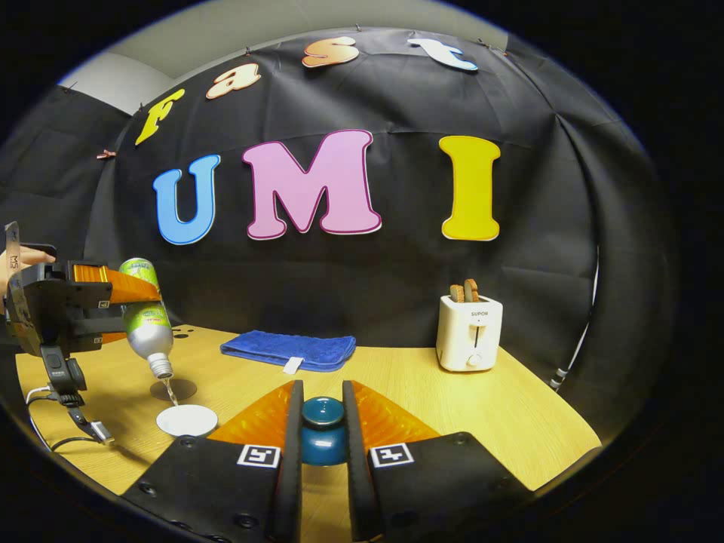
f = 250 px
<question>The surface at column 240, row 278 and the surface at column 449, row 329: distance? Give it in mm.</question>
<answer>632 millimeters or so.</answer>
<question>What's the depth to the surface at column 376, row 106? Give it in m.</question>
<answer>It's 0.553 meters away.</answer>
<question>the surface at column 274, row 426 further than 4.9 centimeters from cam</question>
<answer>yes</answer>
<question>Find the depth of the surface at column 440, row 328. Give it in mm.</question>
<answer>It's roughly 584 millimeters from the lens.</answer>
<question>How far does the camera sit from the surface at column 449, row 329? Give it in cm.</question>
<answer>It's 46.2 centimeters away.</answer>
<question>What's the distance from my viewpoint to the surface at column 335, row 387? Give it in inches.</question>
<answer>The depth is 17.3 inches.</answer>
